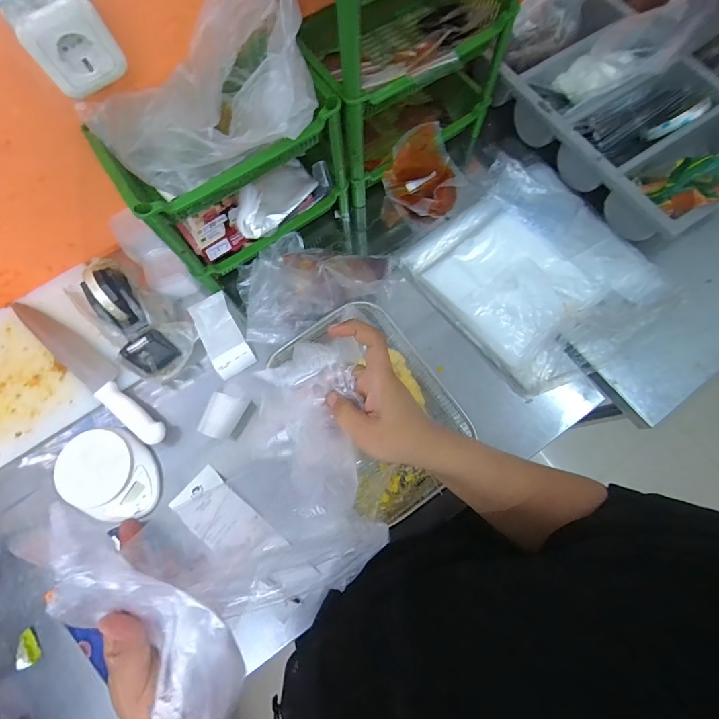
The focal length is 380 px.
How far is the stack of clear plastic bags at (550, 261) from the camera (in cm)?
61.8
